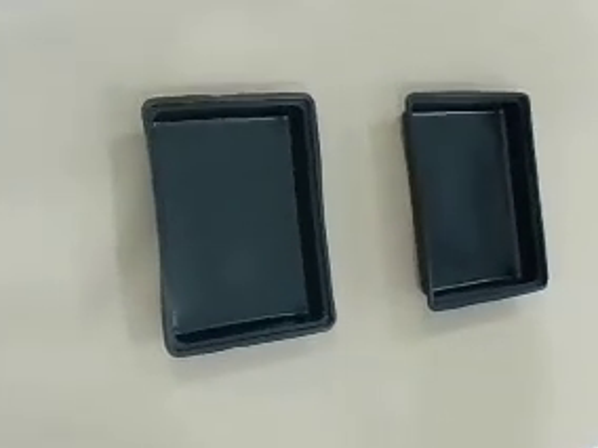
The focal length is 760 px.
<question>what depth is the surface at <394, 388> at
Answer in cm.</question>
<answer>65.5 cm or so.</answer>
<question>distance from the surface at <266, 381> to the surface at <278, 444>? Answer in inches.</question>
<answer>Around 2.2 in, point to point.</answer>
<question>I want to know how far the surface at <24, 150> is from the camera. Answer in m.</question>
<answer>It's about 0.541 m away.</answer>
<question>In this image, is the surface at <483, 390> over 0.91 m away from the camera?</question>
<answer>No</answer>
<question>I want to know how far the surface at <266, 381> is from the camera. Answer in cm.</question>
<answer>That's 61.1 cm.</answer>
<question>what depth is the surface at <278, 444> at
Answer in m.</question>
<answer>0.613 m.</answer>
